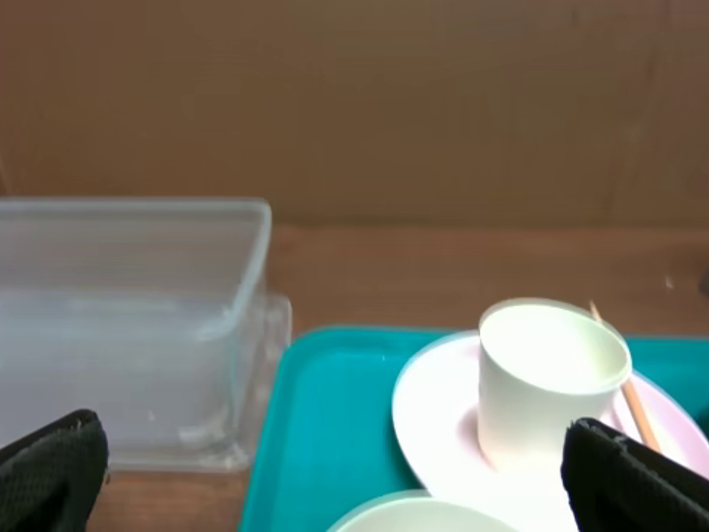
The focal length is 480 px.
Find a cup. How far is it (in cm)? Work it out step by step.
Position in the image: (557, 355)
Endpoints: (553, 472), (556, 302)
Size in the image = sqrt((556 - 553)^2 + (472 - 302)^2) = 170 px
Physical size ≈ 9.5 cm
Distance = focal length * physical size / size in the image = 480 * 9.5 / 170 = 26.8 cm
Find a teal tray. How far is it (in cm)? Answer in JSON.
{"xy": [330, 464], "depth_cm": 29.4}
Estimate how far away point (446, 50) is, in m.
0.52
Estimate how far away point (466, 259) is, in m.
0.54
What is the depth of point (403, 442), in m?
0.29
